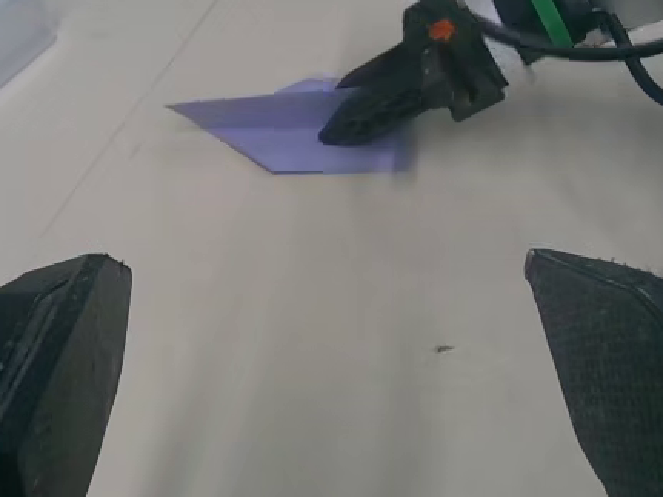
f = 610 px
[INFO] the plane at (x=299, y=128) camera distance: 366mm
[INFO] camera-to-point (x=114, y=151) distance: 374mm
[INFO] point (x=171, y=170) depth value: 356mm
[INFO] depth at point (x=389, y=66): 329mm
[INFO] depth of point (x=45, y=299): 70mm
